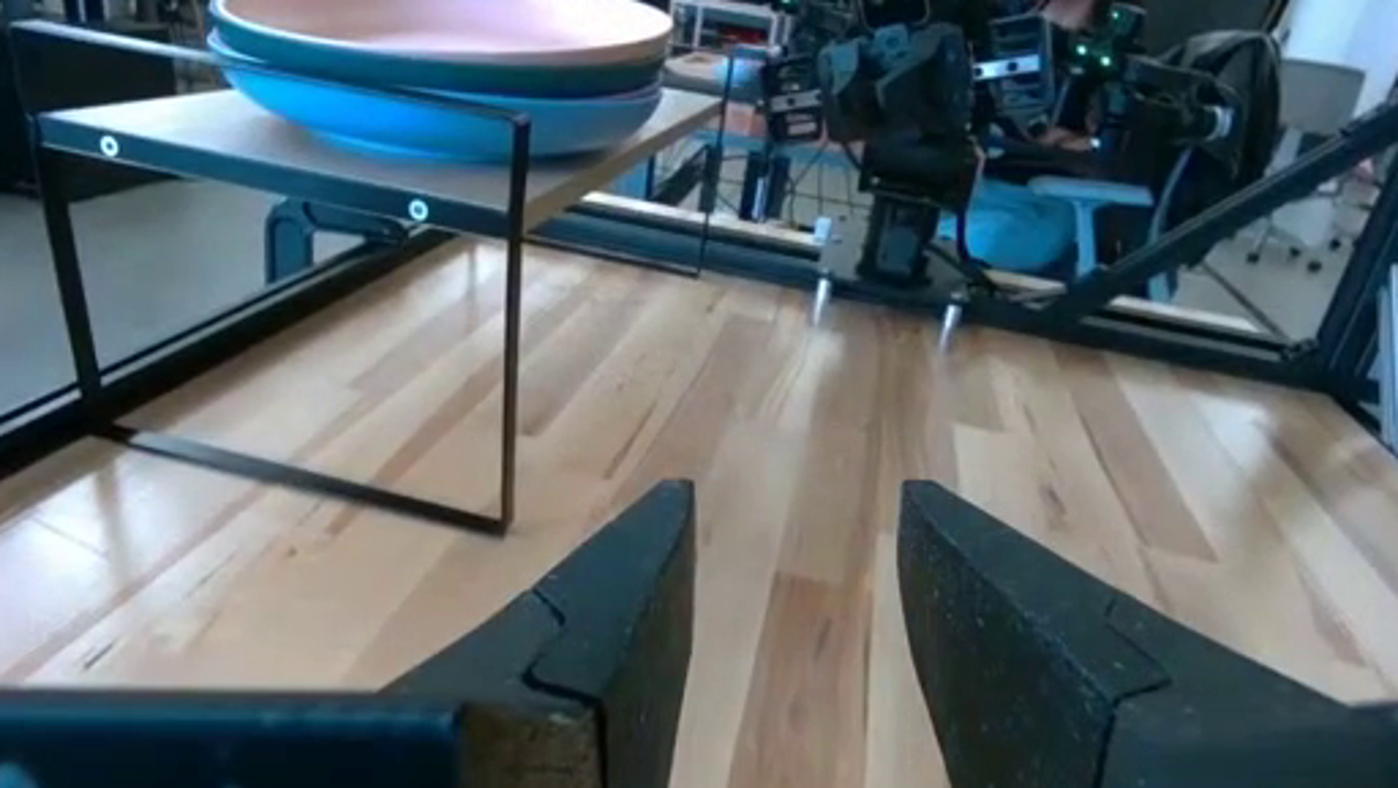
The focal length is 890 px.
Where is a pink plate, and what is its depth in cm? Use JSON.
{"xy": [464, 20], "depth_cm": 45.9}
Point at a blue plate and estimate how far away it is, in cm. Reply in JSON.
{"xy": [399, 126], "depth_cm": 32.6}
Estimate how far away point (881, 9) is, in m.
0.56
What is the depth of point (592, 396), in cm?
51.6
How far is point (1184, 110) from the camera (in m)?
1.62
